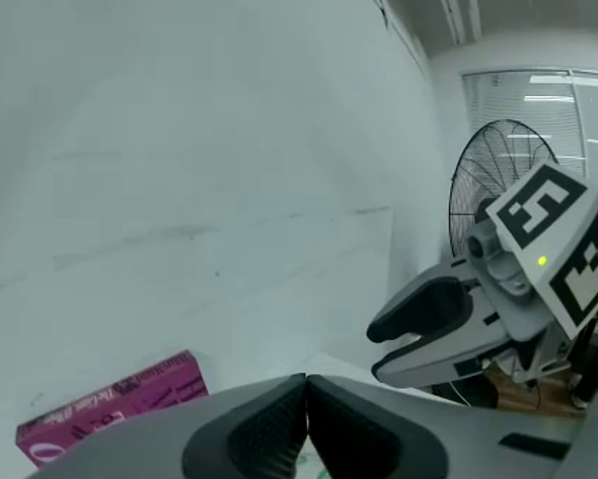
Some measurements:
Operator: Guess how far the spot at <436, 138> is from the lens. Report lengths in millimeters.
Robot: 1710 mm.
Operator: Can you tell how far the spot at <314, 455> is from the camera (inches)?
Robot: 7.4 in.
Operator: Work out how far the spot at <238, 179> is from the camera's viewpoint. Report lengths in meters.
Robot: 0.317 m.
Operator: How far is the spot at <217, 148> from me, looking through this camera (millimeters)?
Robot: 290 mm.
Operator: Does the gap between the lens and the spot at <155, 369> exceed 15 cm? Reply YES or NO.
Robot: YES.
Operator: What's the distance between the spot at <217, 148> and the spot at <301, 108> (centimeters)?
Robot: 22.3 cm.
